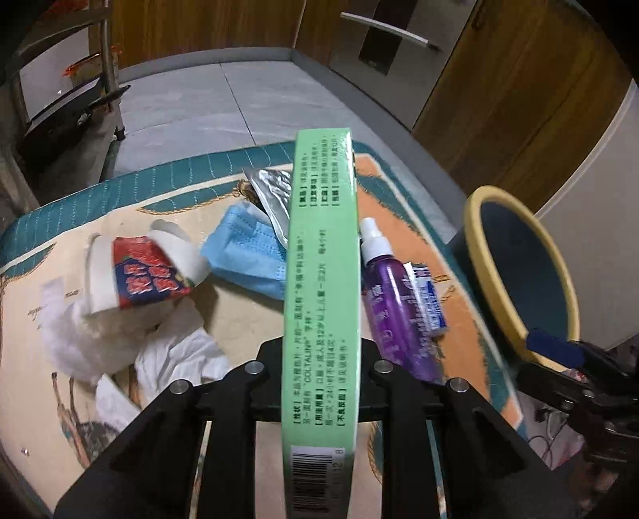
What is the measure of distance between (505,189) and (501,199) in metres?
0.249

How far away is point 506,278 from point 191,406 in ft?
1.524

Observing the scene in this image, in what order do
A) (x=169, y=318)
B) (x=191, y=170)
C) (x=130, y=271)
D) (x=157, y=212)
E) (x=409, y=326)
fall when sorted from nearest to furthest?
(x=130, y=271) → (x=169, y=318) → (x=409, y=326) → (x=157, y=212) → (x=191, y=170)

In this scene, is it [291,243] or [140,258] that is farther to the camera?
[140,258]

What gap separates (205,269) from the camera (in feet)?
0.410

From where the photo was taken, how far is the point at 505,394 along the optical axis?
14.6 centimetres

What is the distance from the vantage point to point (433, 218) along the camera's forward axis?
1.992ft

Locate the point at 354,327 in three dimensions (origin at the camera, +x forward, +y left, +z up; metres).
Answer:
(0.057, -0.009, -0.016)

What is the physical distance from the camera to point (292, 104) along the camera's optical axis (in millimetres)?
775

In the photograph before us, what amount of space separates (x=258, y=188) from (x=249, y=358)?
11.9 centimetres

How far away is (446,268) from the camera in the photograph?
7.84 inches

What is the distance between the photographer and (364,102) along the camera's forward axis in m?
0.767

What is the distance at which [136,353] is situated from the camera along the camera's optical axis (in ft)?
0.322

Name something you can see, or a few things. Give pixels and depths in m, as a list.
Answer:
- white tissue (120,343): 0.089 m
- purple spray bottle (395,303): 0.145 m
- crushed red paper cup (139,275): 0.094 m
- medicine box (321,279): 0.060 m
- cloth (247,315): 0.148 m
- blue face mask (247,255): 0.142 m

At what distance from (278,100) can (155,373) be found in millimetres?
959

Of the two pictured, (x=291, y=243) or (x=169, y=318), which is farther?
(x=169, y=318)

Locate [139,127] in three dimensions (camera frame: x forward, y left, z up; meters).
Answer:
(0.558, 0.579, 0.441)

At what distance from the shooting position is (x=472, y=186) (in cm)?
50.6
